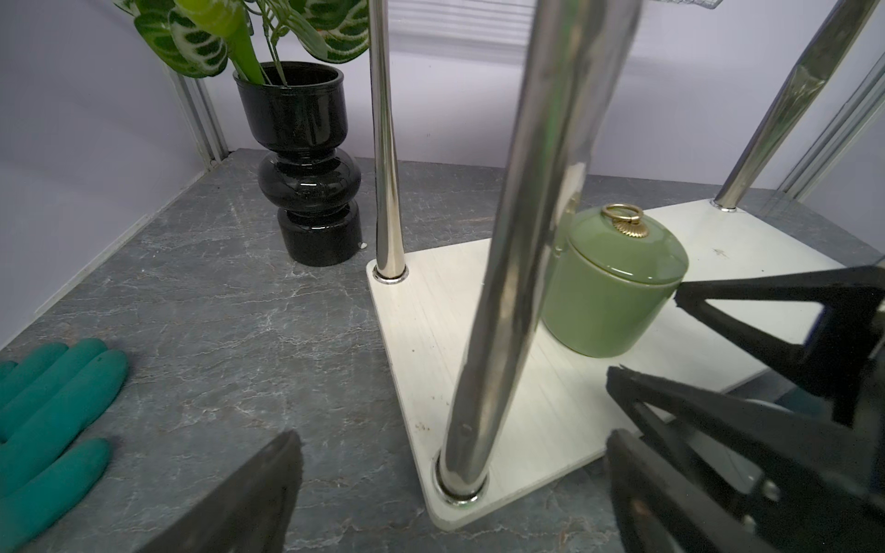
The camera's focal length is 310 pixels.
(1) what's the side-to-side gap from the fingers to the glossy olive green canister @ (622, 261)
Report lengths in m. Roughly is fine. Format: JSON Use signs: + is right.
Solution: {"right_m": 0.10}
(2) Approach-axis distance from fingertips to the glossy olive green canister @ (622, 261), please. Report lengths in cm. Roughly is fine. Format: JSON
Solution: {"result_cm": 10}
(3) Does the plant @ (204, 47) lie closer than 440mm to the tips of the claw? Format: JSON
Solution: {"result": true}
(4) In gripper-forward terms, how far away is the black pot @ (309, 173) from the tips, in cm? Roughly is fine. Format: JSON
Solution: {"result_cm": 25}
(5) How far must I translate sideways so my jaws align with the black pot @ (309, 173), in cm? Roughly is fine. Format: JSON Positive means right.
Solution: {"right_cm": -14}
